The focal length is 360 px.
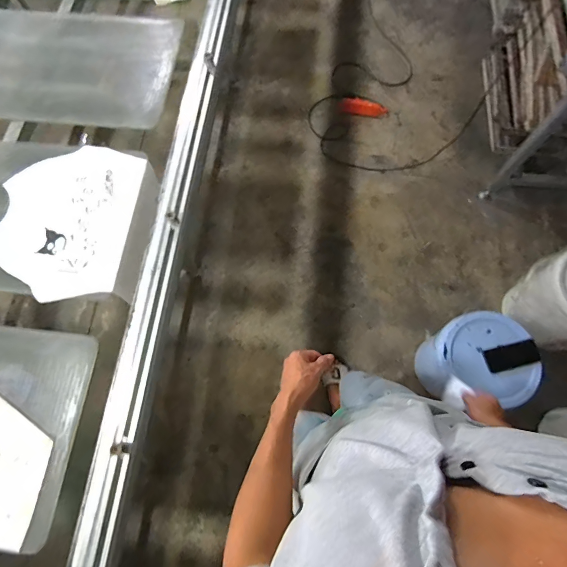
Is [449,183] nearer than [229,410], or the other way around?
[229,410]

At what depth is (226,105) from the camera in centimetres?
176.4

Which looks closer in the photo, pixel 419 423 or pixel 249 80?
pixel 419 423

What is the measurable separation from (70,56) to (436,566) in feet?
4.184

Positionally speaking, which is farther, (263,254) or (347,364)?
(263,254)

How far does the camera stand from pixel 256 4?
187.6cm

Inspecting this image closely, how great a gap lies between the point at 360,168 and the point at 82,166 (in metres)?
1.193

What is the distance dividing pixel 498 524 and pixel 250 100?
1879 millimetres

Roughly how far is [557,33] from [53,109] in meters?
1.504

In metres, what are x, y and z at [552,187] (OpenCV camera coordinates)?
(1.161, -0.415, 1.542)

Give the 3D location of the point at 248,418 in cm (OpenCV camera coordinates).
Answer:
(-13.3, 51.6, 136.7)

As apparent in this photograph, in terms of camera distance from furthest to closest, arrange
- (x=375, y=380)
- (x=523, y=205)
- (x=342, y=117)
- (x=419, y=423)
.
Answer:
(x=342, y=117), (x=523, y=205), (x=375, y=380), (x=419, y=423)

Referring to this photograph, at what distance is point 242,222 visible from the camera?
5.241ft

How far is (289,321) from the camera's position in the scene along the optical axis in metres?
1.483

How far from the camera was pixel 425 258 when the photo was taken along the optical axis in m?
1.555

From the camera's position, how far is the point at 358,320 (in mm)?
1489

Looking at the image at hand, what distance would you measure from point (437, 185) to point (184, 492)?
165.1 cm

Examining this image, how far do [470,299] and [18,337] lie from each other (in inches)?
60.06

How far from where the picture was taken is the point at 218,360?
145.3 cm

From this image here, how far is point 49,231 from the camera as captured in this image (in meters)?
0.821

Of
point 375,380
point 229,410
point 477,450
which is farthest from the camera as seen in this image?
point 229,410

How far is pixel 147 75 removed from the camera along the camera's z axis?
0.953 metres

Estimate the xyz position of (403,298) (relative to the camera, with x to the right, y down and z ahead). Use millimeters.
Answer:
(503, 64, 1506)
